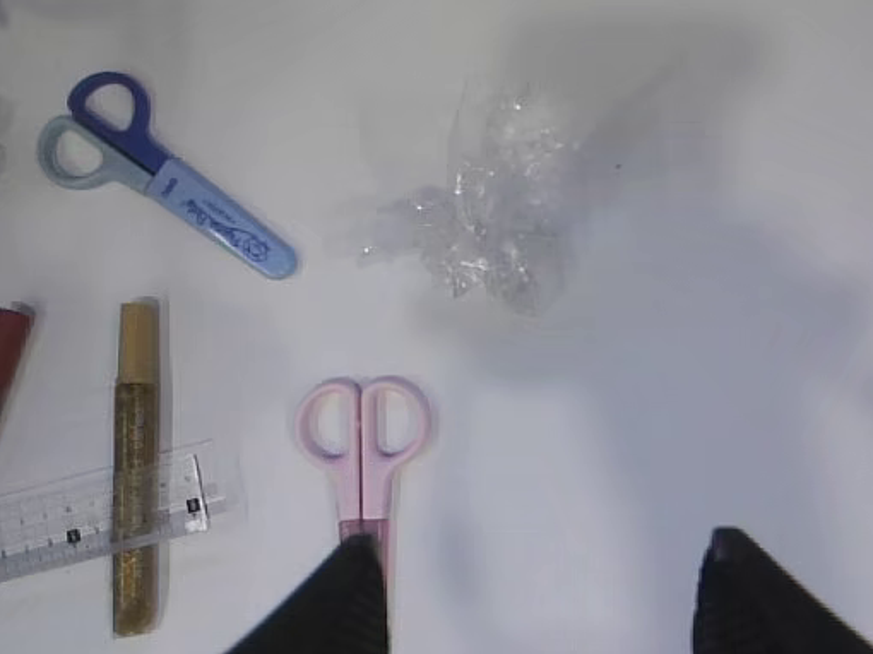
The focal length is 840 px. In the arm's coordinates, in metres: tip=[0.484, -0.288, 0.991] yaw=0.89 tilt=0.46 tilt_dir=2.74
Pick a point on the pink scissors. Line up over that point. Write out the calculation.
Pink scissors: pixel (363, 469)
Going straight down, the gripper lands at: (596, 451)
Offset right in the picture: about -0.090 m
Offset up in the picture: about -0.008 m
Picture right, in the arm's axes = (cos(yaw), sin(yaw)) = (cos(0.89), sin(0.89)) = (0.629, 0.777)
Picture up, in the arm's axes = (-sin(yaw), cos(yaw)) = (-0.777, 0.629)
Move = offset right * picture right + offset up * picture up = -0.090 * (0.629, 0.777) + (-0.008) * (-0.777, 0.629) = (-0.050, -0.075) m
New position = tip + move = (0.484, -0.288) + (-0.050, -0.075) = (0.434, -0.363) m
Length of the move = sqrt((-0.050)^2 + (-0.075)^2) = 0.090 m
Lined up before the move (within 0.02 m)? 0.090 >= 0.02, so no
